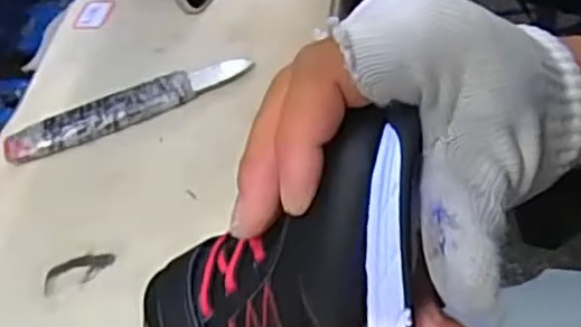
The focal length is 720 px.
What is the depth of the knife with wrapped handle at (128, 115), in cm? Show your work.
Edges: (3, 154), (251, 62)
Actual size ~ 18.2 cm
Apparent size = sqrt((251 - 3)**2 + (154 - 62)**2) = 265 px
Distance = focal length * actual size / apparent size = 720 * 18.2 / 265 = 49.4 cm
